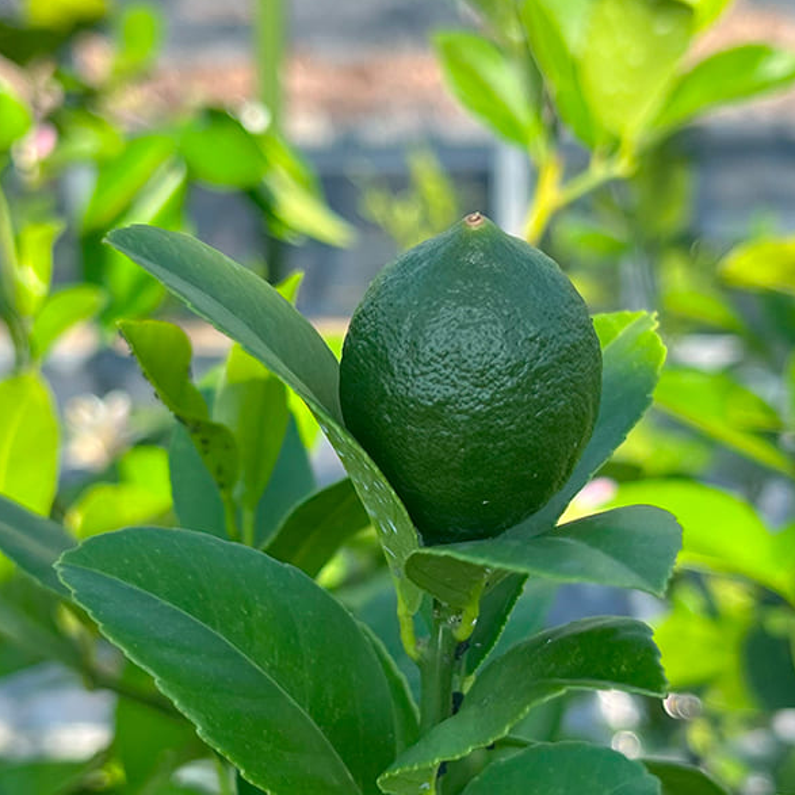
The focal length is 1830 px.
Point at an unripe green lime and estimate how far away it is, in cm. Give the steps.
Position in the image: (470, 379)
Edge pixels: (467, 539), (473, 214)
Size in pixels = √((473 - 467)² + (539 - 214)²) = 325 px
True size ≈ 5.4 cm
Distance from the camera = focal length × true size / size in pixels = 1830 × 5.4 / 325 = 30.4 cm
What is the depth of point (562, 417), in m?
0.304
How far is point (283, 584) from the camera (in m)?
0.327
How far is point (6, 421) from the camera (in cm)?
44.1
